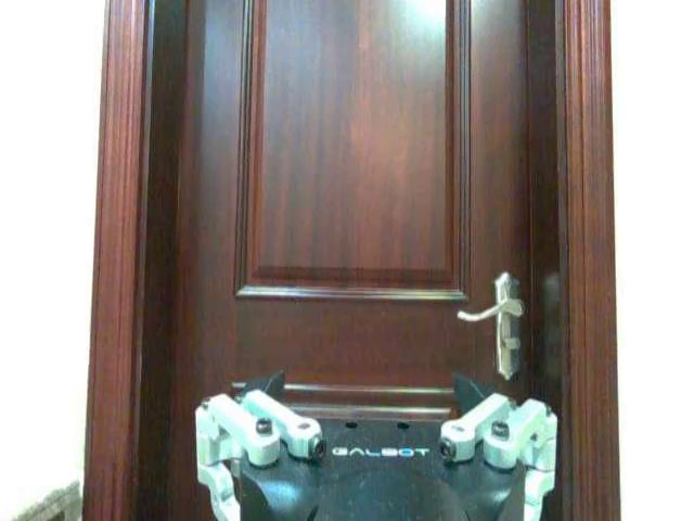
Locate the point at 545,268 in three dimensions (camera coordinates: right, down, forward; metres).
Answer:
(0.329, 0.005, 0.603)

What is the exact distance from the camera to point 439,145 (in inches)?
26.44

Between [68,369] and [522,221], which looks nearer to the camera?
[68,369]

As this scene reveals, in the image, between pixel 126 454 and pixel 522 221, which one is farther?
pixel 522 221

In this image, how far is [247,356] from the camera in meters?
0.657

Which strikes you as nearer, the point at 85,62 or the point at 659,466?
the point at 659,466

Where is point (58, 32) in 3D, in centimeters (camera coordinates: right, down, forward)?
(-51.5, -30.2, 60.0)

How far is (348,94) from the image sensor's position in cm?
68.0

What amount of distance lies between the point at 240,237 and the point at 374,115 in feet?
1.024

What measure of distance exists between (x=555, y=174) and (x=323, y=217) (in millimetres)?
405

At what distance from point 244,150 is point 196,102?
0.120 meters

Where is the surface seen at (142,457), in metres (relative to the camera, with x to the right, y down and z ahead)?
(-0.351, 0.238, 0.571)

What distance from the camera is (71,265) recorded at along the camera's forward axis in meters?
0.576

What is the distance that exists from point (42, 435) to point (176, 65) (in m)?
0.515

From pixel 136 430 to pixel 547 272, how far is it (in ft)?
2.329

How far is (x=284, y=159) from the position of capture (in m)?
0.675

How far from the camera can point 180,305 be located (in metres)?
0.659

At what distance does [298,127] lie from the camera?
678 mm

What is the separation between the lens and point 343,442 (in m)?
0.136

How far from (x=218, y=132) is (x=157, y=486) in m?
0.495

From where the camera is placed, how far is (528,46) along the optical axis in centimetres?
66.6
